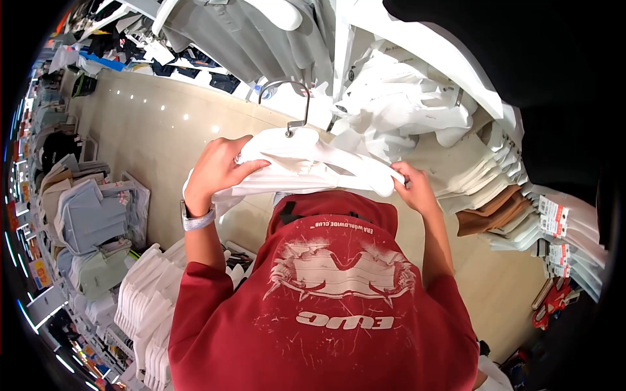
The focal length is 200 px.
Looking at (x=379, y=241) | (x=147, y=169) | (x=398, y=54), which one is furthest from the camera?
(x=147, y=169)

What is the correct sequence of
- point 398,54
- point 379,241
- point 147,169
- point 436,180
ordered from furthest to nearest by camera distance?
1. point 147,169
2. point 436,180
3. point 398,54
4. point 379,241

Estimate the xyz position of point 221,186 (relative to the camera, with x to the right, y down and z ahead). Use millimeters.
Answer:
(-130, -19, 273)

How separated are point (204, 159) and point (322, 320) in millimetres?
259

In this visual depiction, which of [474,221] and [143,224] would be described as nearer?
[474,221]

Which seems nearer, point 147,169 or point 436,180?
point 436,180

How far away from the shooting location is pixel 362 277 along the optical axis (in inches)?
9.93

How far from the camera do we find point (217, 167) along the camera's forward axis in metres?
0.255

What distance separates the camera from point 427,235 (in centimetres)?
37.6

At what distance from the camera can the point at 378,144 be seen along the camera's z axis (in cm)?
121.5

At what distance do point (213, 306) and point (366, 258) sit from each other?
0.778 feet

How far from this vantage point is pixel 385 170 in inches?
14.69

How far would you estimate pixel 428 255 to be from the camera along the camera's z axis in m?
0.375

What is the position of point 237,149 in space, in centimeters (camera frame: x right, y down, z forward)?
(-10.5, -7.2, 26.8)

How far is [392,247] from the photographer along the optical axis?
0.342 meters

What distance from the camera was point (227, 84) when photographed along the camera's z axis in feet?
3.805

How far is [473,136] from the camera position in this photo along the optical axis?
49.2 cm

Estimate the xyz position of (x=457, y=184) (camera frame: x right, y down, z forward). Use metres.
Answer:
(0.470, -0.049, 0.510)

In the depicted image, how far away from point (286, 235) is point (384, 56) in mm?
583

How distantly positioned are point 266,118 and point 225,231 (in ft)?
3.117

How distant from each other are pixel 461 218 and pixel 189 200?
0.971 m

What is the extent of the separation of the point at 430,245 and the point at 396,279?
175 mm
